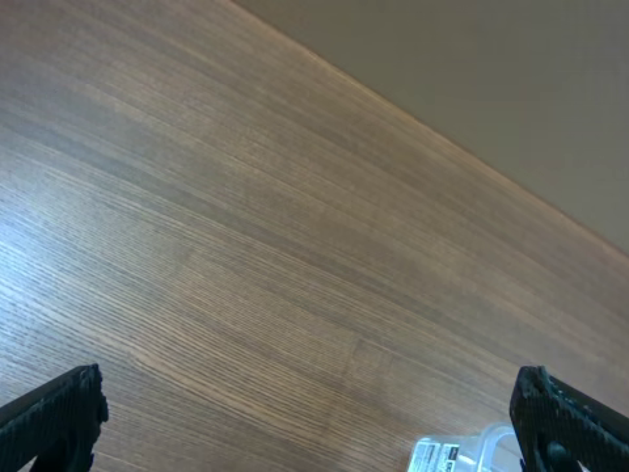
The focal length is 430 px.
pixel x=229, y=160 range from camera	40.0 cm.
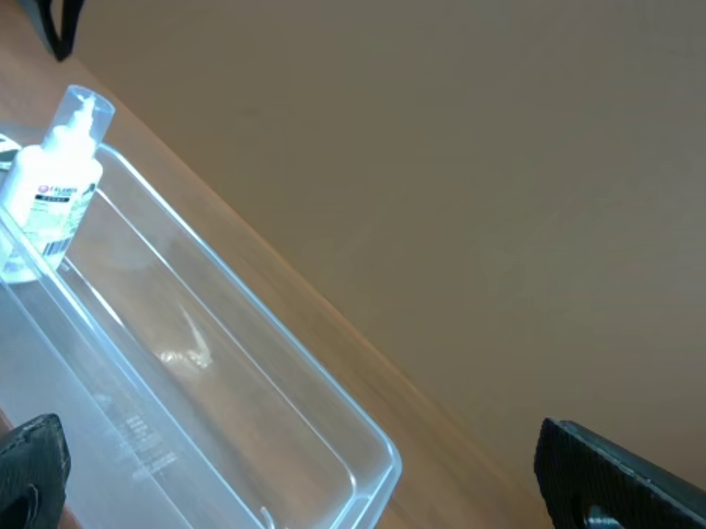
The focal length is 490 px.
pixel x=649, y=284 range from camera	53.3 cm.
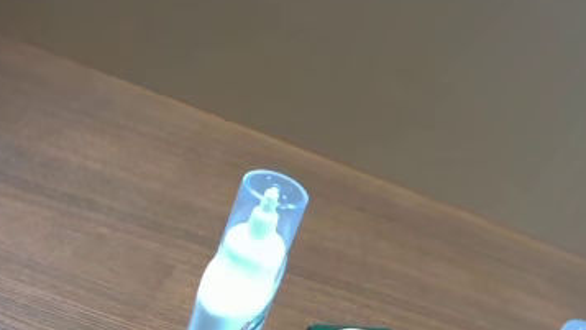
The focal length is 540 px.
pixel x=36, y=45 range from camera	63.9 cm.
